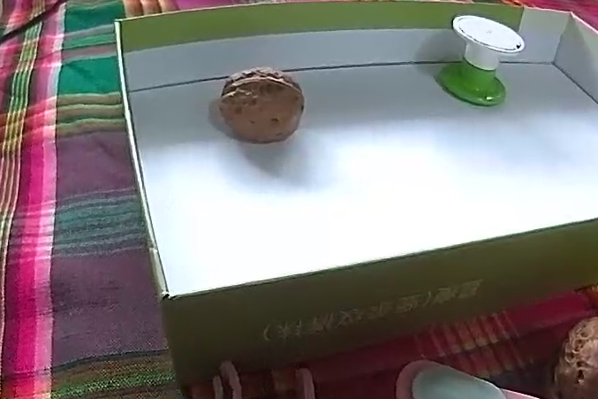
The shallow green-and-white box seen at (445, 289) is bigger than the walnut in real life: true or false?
True
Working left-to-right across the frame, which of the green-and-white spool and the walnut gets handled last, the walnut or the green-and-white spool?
The green-and-white spool
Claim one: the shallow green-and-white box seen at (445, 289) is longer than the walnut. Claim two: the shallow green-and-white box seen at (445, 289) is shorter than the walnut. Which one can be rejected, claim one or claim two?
Claim two
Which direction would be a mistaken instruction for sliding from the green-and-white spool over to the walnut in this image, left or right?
Right
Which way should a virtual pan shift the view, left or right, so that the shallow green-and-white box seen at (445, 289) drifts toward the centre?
Right
